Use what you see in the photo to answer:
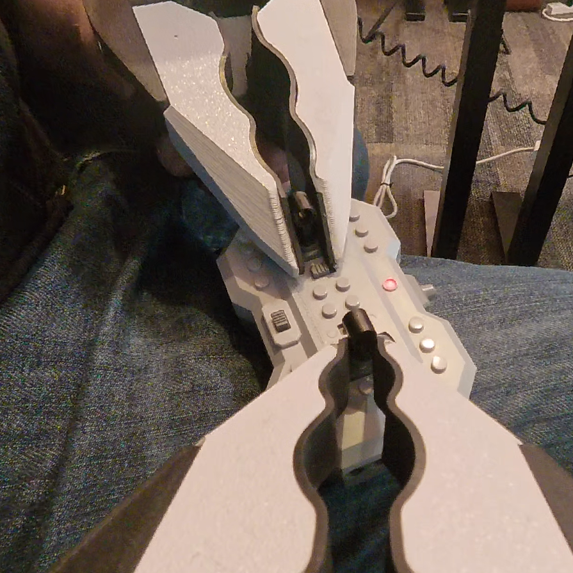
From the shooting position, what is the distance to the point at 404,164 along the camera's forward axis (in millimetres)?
1596

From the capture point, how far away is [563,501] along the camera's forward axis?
0.235ft

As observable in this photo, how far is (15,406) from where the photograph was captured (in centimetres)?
17.1

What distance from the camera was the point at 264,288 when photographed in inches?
7.04

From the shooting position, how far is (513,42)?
2202mm

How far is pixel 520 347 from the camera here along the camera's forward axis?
199 millimetres
